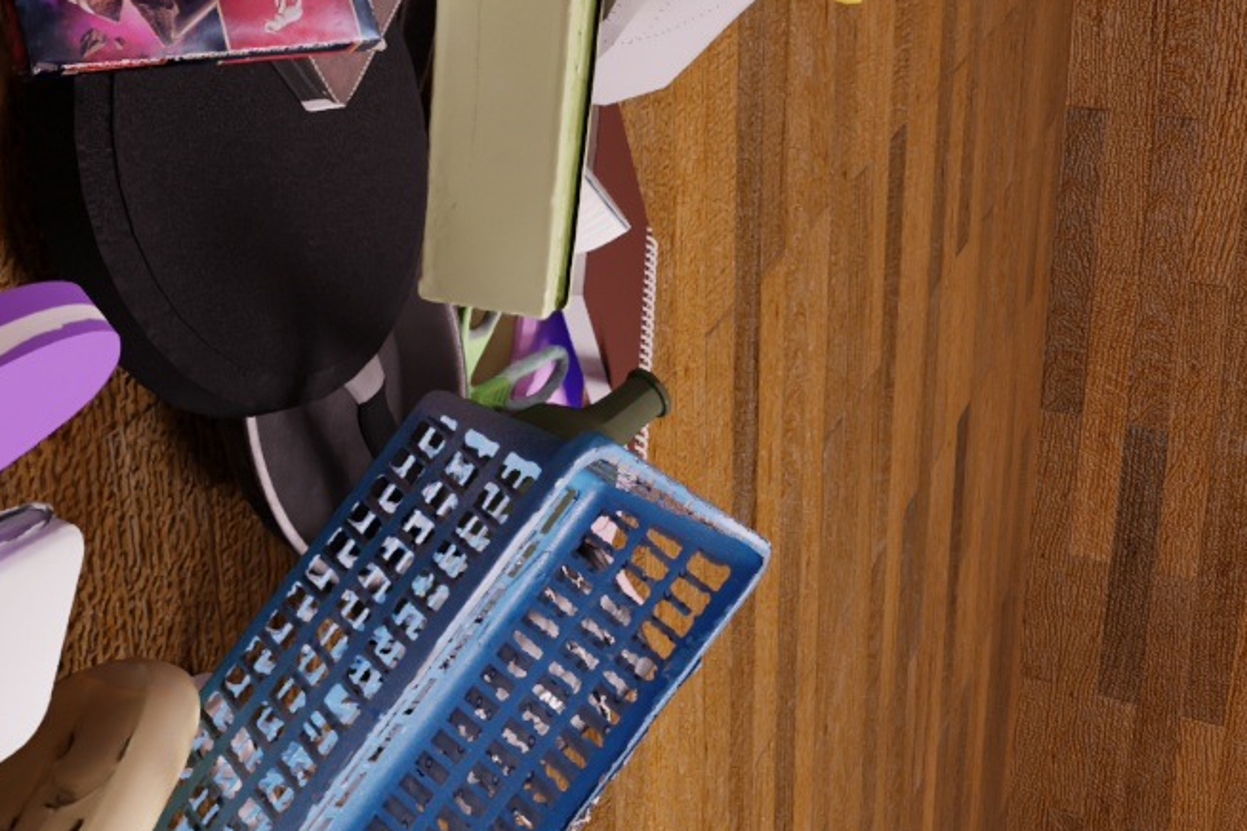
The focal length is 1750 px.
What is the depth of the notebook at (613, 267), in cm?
106.9
